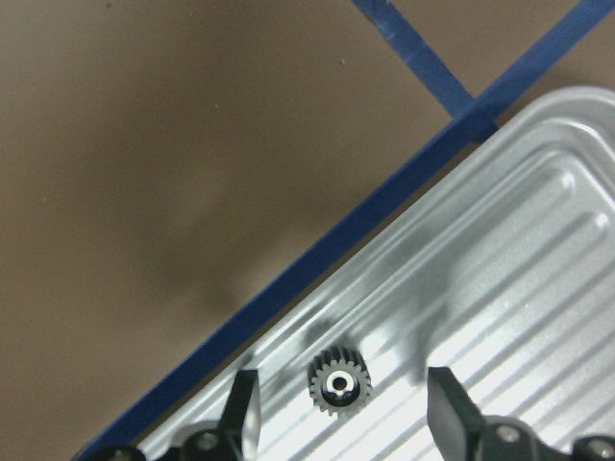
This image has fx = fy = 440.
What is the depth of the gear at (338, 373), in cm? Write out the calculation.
True size ≈ 2.2 cm
Opposite edges: (335, 347), (343, 413)
Apparent size = sqrt((343 - 335)^2 + (413 - 347)^2) = 66 px
Distance = focal length * true size / apparent size = 440 * 2.2 / 66 = 14.7 cm
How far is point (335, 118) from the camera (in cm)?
15.9
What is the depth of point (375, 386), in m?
0.17
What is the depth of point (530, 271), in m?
0.16
